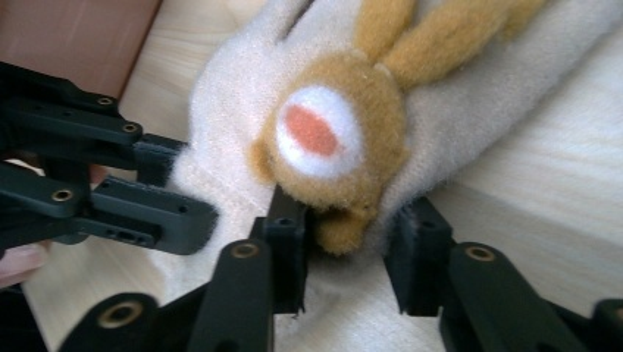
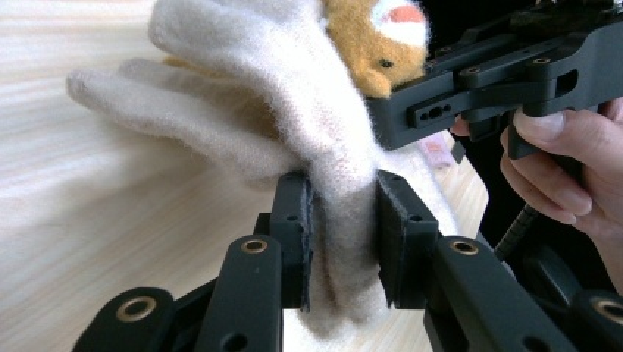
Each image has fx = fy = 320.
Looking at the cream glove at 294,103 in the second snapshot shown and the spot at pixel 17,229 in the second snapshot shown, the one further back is the spot at pixel 17,229 in the second snapshot shown.
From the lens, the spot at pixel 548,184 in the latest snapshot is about 168 mm away.
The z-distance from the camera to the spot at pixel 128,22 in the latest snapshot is 220 mm.
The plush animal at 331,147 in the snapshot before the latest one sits 74 mm from the camera.
